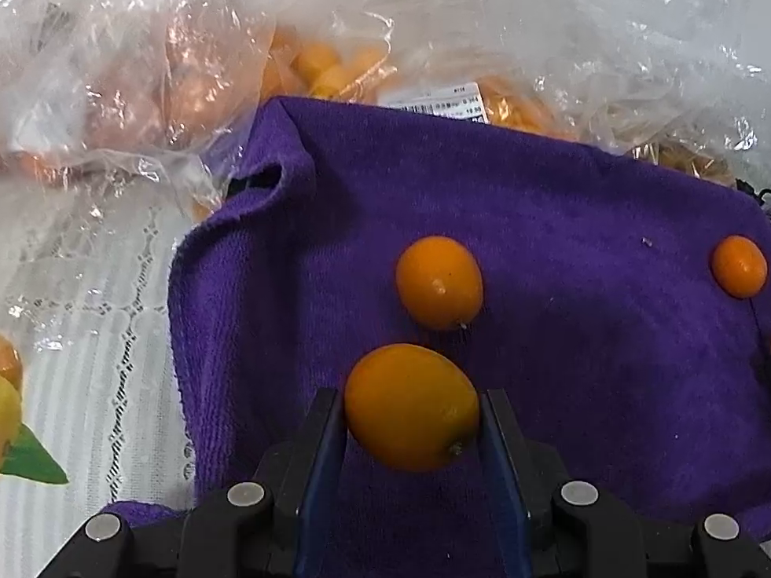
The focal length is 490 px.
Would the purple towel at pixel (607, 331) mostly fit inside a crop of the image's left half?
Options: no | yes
no
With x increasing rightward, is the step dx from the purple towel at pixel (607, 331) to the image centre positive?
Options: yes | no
no
